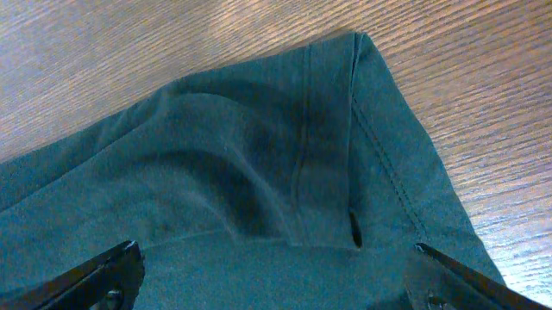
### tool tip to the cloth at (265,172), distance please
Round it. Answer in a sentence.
The Euclidean distance from the gripper fingertips to the cloth at (265,172) is 5cm.

